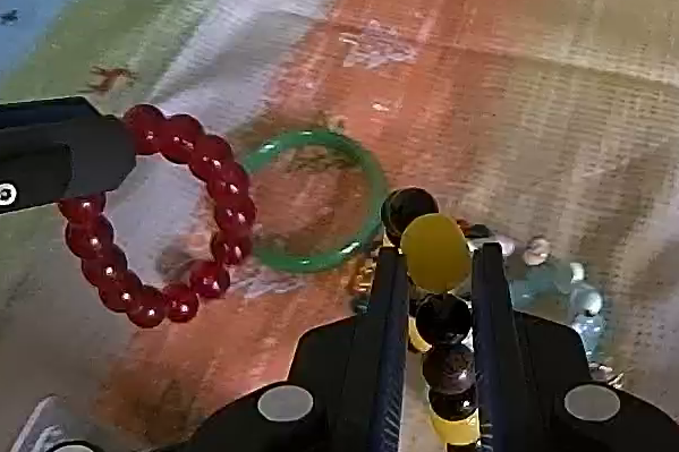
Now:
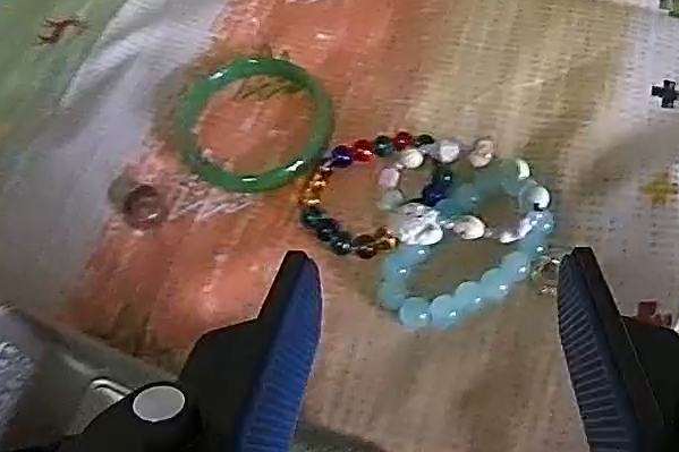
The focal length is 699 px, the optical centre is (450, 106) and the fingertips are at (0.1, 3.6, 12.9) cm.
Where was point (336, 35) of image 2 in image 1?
[392, 107]
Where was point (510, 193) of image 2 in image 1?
[562, 292]
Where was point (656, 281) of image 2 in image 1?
out of view
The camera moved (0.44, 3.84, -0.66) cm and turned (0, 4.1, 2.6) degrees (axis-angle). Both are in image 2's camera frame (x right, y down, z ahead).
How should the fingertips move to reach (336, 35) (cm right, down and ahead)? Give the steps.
Same point in image 1: (392, 107)
Lens distortion: small
With the camera's turn undone = (392, 107) rotated by (0, -4.1, -2.6) degrees = (341, 111)
Parallax in y = 111 - 35 = 76 px
Pixels from centre = 111 - 106 = 5 px
Depth = (focal length * move down - pixels from centre * move ahead) / parallax = (699 * 3.84 - 5 * (-0.66)) / 76 = (2684.16 - (-3.3)) / 76 = 2687.46 / 76 = 35.4 cm
Right of the camera = (x - centre x) * depth / focal length = (336 - 450) * 35.4 / 699 = -5.8 cm
Down from the camera = (y - centre y) * depth / focal length = (35 - 106) * 35.4 / 699 = -3.6 cm
From the fingertips = (right, down, depth) - fingertips = (-5.8, -3.6, 35.4) - (0.1, 3.6, 12.9) = (-5.9, -7.2, 22.5) cm
Would the fingertips close on that exact spot? no
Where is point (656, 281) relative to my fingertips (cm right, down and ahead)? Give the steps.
Same point in image 1: out of view, so can't triangulate
Depth by eye ≈ 25.0 cm
Right of the camera ≈ 7.8 cm
Down from the camera ≈ 6.6 cm
From the fingertips = (right, down, depth) - fingertips = (7.8, 6.6, 25.0) - (0.1, 3.6, 12.9) = (7.7, 3.0, 12.1) cm
Would the fingertips close on that exact spot? no
